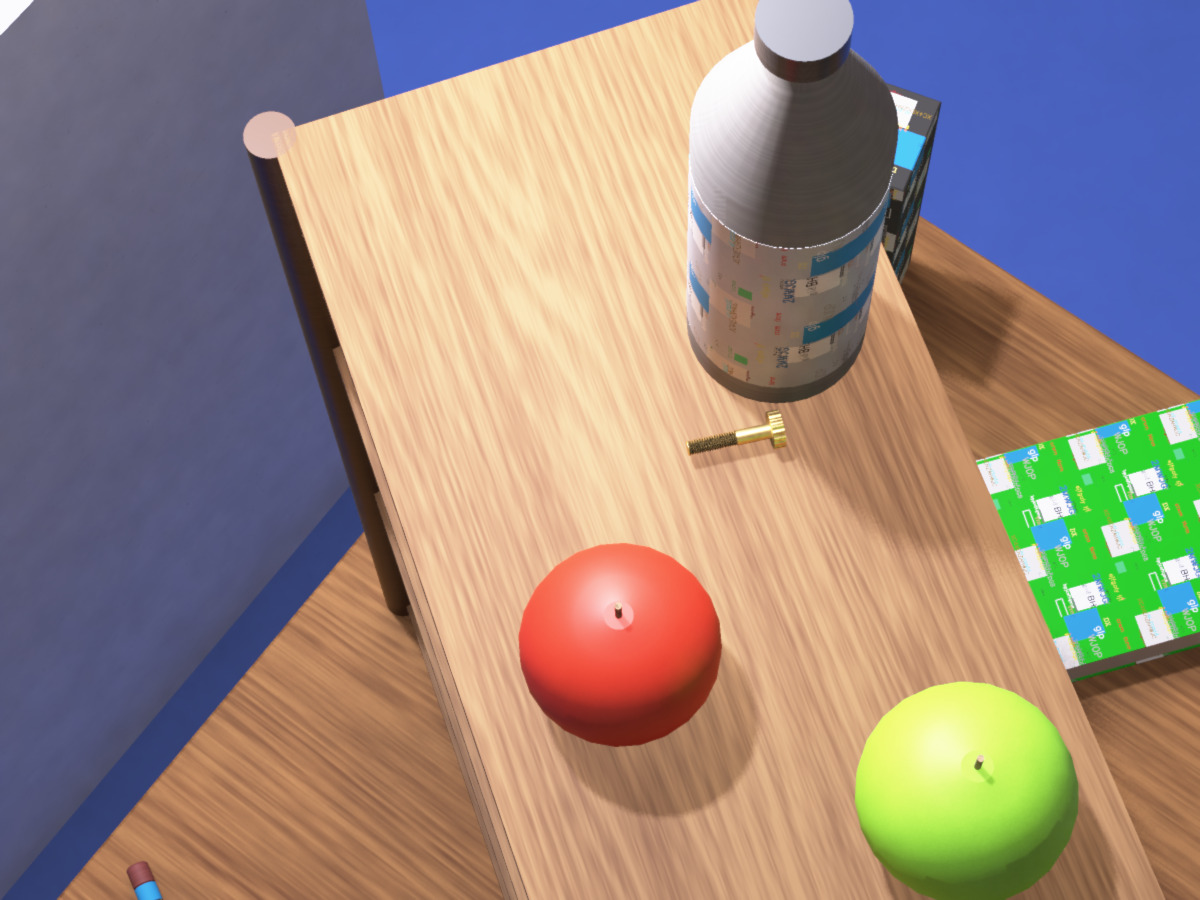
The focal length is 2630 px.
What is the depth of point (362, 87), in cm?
207.8
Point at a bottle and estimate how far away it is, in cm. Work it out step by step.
Location: (787, 203)
Endpoints: (688, 198), (887, 203)
Size in pixels = √((887 - 688)² + (203 - 198)²) = 199 px
Physical size ≈ 6.7 cm
Depth = focal length · physical size / size in pixels = 2630 · 6.7 / 199 = 88.5 cm
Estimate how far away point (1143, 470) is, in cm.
154.9
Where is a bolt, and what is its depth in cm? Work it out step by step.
Location: (743, 436)
Endpoints: (687, 451), (783, 427)
Size in pixels = √((783 - 687)² + (451 - 427)²) = 99 px
Physical size ≈ 3.7 cm
Depth = focal length · physical size / size in pixels = 2630 · 3.7 / 99 = 98.3 cm
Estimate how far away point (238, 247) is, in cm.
205.8
